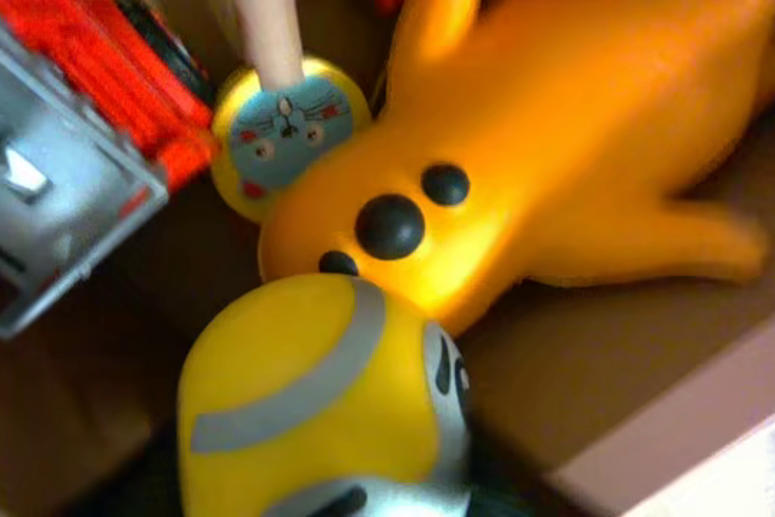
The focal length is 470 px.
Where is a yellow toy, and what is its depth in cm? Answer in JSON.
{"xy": [323, 432], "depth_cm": 6.4}
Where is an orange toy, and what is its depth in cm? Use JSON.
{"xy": [573, 102], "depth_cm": 10.1}
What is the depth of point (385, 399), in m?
0.068
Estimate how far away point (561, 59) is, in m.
0.101
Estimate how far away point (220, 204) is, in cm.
15.4
